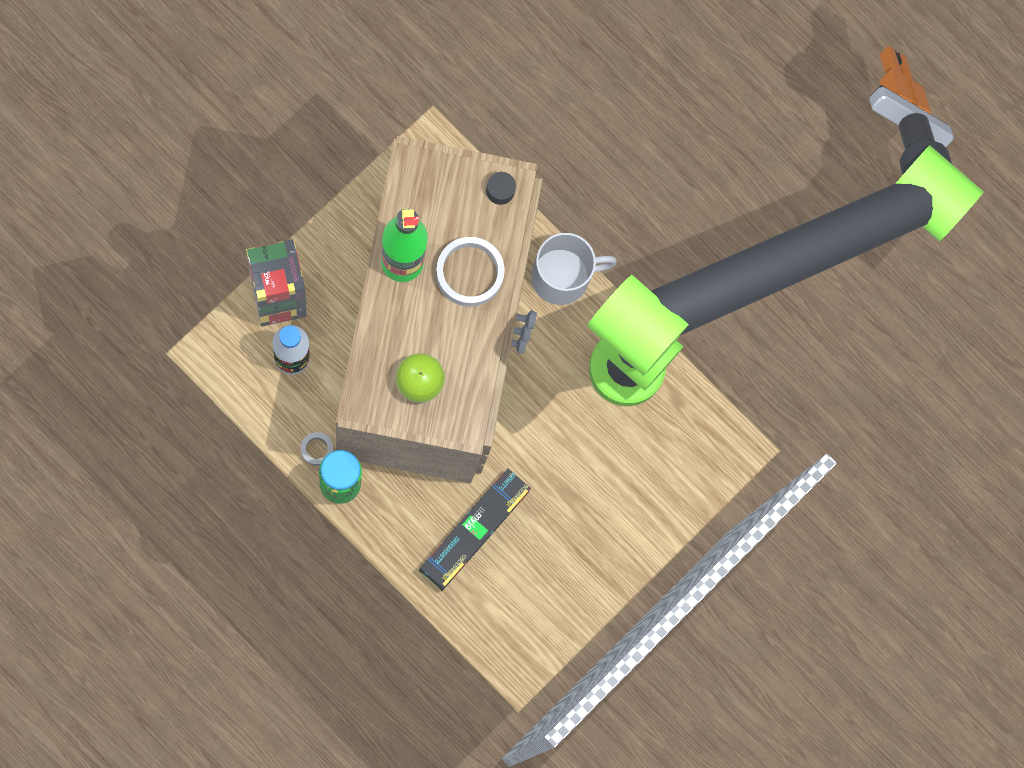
Tell me how far into the scene the box at pixel <277, 282> sits, measured from the camera. Answer in a sentence. The box at pixel <277, 282> sits about 11 ft away.
am i right that pixel <598, 238> is further from camera than the mug at pixel <566, 268>
(yes/no) yes
the depth at pixel <610, 396>? Answer in a sentence. The camera is 12 ft from pixel <610, 396>.
Estimate the distance from the camera to the cylinder at pixel <500, 188>. Answer in a sentence. I'd estimate 11 ft.
Would you say pixel <648, 399> is behind pixel <154, 180>, depth-wise, from the camera's view? (yes/no) no
depth of pixel <293, 355>
Tell me briefly. About 12 ft.
What's the range from the camera to pixel <469, 477>? Tell me briefly. Somewhere near 12 ft.
What's the distance to pixel <523, 640> from the camera position? Tell me briefly. Around 12 ft.
